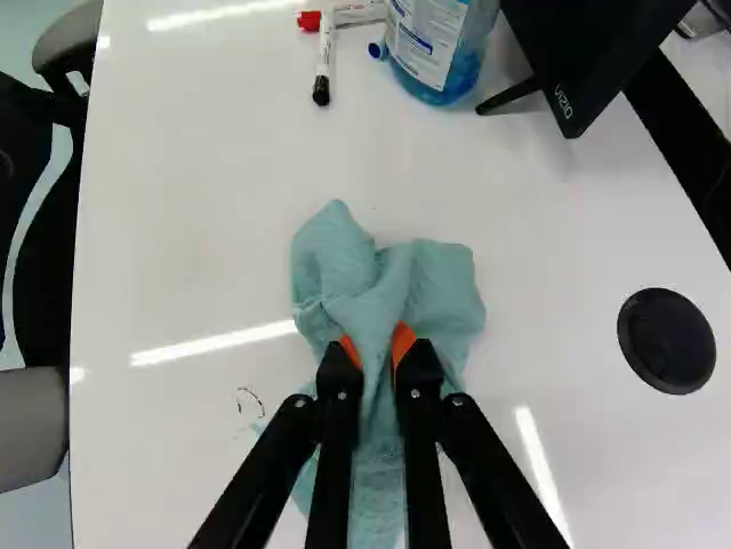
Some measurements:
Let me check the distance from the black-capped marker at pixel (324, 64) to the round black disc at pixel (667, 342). 42.6 cm
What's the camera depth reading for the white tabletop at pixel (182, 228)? 25.8 cm
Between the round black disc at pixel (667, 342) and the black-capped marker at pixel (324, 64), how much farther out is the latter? 7.0 cm
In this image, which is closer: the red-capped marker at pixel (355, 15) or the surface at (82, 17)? The red-capped marker at pixel (355, 15)
